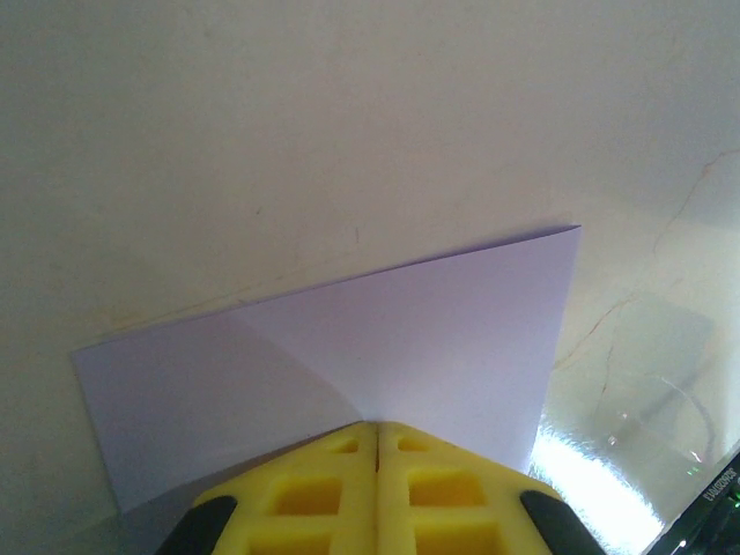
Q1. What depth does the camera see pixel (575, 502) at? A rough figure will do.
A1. 183mm.

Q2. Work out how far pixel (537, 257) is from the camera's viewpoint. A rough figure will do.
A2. 103mm.

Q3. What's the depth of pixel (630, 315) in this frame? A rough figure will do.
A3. 145mm.

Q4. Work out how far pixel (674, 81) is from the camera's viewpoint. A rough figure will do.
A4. 109mm.

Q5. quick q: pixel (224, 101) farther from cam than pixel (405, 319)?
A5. No.

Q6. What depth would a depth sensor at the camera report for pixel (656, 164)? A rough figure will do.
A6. 118mm.

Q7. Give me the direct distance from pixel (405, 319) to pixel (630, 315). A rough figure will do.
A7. 97mm.

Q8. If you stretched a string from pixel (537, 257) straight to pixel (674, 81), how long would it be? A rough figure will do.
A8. 56mm.

